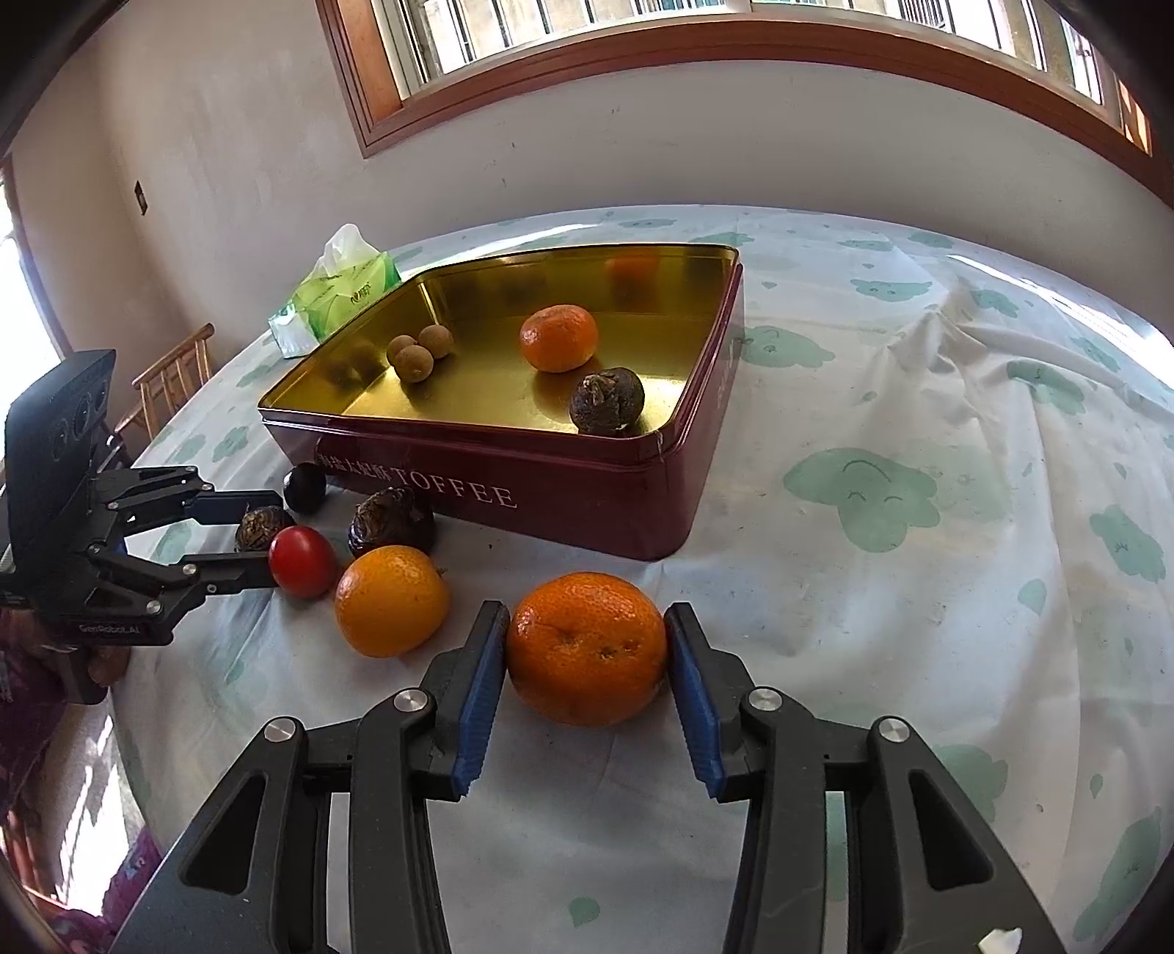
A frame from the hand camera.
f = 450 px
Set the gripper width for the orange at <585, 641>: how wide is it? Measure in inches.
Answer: ~1.5 in.
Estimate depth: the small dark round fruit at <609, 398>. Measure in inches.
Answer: ~7.3 in.
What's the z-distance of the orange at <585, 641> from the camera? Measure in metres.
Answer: ~0.098 m.
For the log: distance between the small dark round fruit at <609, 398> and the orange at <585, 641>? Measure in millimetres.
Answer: ~115 mm.
